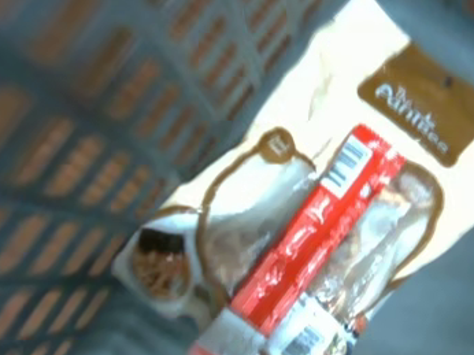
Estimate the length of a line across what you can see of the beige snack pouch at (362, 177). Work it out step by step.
Real size ≈ 21.2 cm
Edge pixels: (213, 342), (454, 76)
Size in pixels = √((454 - 213)² + (342 - 76)²) = 359 px
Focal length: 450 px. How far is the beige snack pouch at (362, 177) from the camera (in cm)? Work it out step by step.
Distance = focal length × real size / size in pixels = 450 × 21.2 / 359 = 26.6 cm
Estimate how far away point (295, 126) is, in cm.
26.4
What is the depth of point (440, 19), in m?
0.272
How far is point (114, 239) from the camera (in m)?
0.227
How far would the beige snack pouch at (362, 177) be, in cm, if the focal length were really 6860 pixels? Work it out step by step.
Distance = focal length × real size / size in pixels = 6860 × 21.2 / 359 = 405.1 cm
